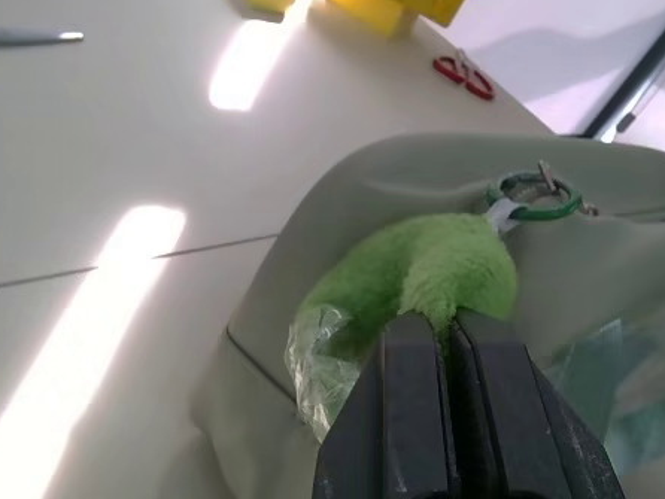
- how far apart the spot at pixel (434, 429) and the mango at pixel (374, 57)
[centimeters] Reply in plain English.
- I'd need a view that shows the mango, and this one doesn't.
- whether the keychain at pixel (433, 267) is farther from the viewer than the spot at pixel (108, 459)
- No.
